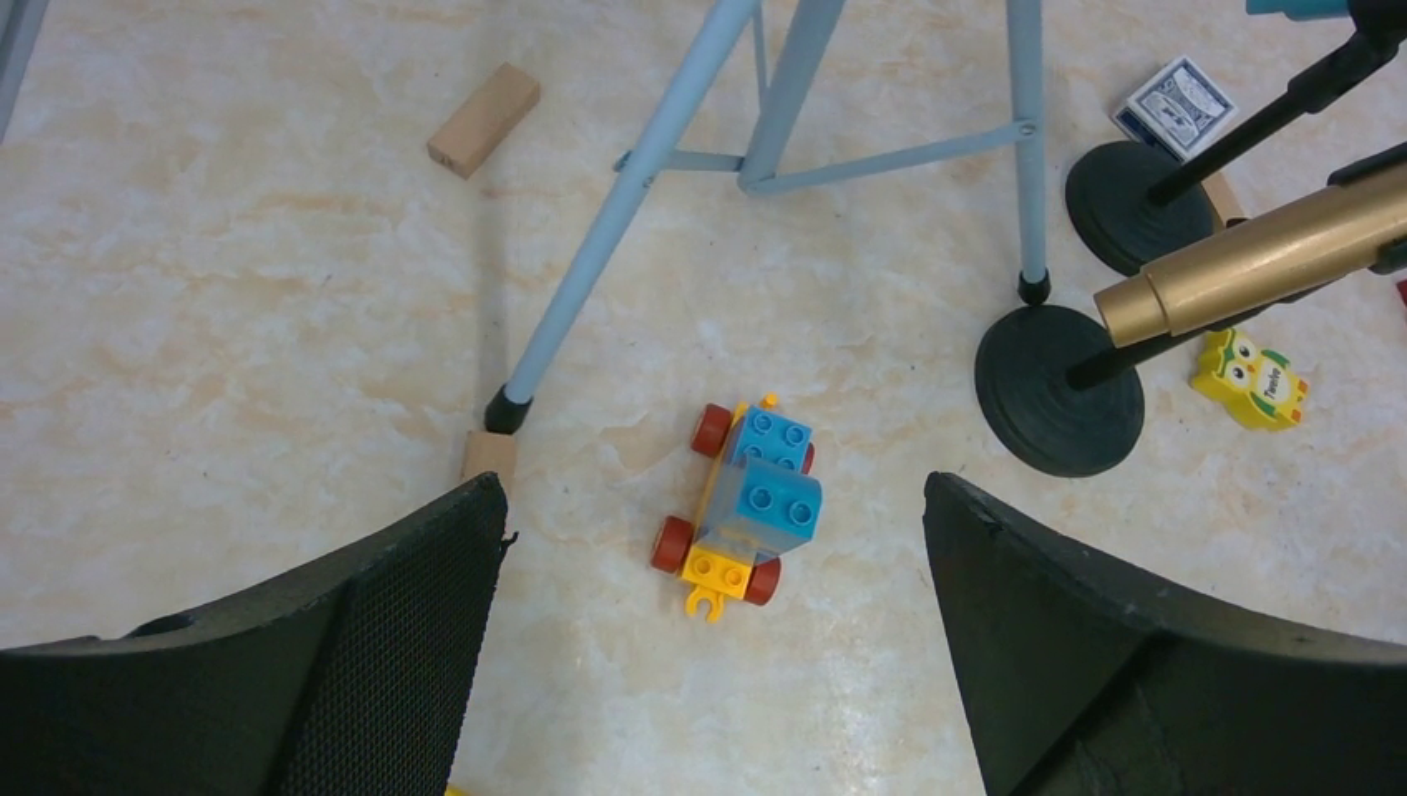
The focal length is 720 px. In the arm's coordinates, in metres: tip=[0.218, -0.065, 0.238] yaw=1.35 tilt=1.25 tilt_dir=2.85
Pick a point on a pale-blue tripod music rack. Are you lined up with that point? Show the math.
Pale-blue tripod music rack: pixel (652, 156)
Where the gripper would land if lowered vertically: (615, 599)
Error right in the picture: about -0.007 m (measured parallel to the ground, though from here the point appears right of the landing spot)
Error up in the picture: about 0.157 m
Picture right, in the arm's axes = (cos(yaw), sin(yaw)) = (cos(1.35), sin(1.35)) = (0.219, 0.976)
Picture up, in the arm's axes = (-sin(yaw), cos(yaw)) = (-0.976, 0.219)
Move = error right * picture right + error up * picture up = -0.007 * (0.219, 0.976) + 0.157 * (-0.976, 0.219) = (-0.155, 0.028) m
New position = tip + move = (0.218, -0.065) + (-0.155, 0.028) = (0.063, -0.037) m
Length of the move = sqrt((-0.155)^2 + 0.028^2) = 0.158 m
Lined up (within 0.02 m)? 0.158 >= 0.02, so no
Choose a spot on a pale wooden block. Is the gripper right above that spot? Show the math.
Pale wooden block: pixel (462, 145)
Where the gripper would land if lowered vertically: (615, 599)
Error right in the picture: about -0.103 m
Error up in the picture: about 0.243 m
Picture right, in the arm's axes = (cos(yaw), sin(yaw)) = (cos(1.35), sin(1.35)) = (0.219, 0.976)
Picture up, in the arm's axes = (-sin(yaw), cos(yaw)) = (-0.976, 0.219)
Move = error right * picture right + error up * picture up = -0.103 * (0.219, 0.976) + 0.243 * (-0.976, 0.219) = (-0.260, -0.047) m
New position = tip + move = (0.218, -0.065) + (-0.260, -0.047) = (-0.042, -0.112) m
Length of the move = sqrt((-0.260)^2 + (-0.047)^2) = 0.264 m
Lined up (within 0.02 m)? 0.264 >= 0.02, so no
